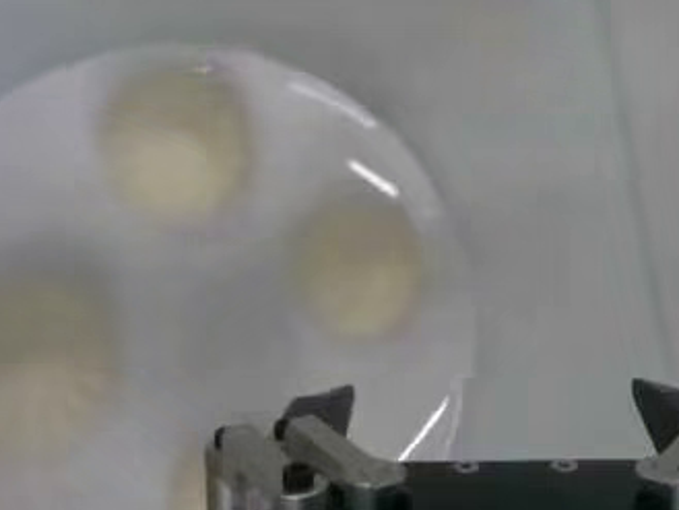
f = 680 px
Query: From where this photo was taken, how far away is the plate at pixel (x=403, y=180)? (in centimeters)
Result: 45.0 cm
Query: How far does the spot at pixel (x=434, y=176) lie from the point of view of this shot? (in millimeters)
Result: 477 mm
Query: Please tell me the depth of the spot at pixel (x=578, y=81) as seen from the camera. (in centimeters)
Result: 53.7 cm
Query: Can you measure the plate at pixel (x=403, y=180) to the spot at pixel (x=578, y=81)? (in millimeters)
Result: 201 mm
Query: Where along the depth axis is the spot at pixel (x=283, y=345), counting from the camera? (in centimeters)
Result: 41.9 cm
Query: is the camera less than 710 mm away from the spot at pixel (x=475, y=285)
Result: Yes
